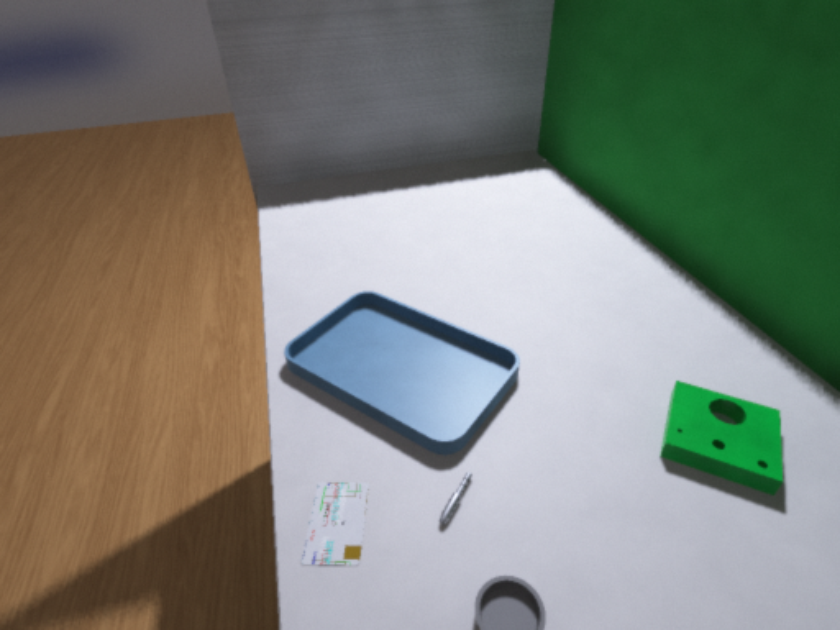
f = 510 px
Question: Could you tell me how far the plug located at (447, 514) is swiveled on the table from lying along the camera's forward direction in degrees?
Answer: 31

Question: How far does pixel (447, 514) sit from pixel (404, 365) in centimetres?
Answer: 22.1

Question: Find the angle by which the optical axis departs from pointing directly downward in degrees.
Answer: 52

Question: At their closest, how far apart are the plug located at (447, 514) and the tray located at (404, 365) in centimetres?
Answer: 3.1

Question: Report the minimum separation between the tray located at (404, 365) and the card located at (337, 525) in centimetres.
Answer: 7.0

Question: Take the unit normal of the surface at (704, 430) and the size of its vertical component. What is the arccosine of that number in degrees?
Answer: 0

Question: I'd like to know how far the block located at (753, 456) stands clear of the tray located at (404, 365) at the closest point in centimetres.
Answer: 17.5

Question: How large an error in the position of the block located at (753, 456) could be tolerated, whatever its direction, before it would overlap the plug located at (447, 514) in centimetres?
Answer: 20.4

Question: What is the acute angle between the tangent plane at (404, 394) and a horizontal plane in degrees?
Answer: 0

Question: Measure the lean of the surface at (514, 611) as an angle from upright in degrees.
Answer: 90

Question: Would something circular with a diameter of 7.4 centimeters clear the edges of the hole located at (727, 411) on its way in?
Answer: No

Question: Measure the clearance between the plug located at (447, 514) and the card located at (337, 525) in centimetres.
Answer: 7.3

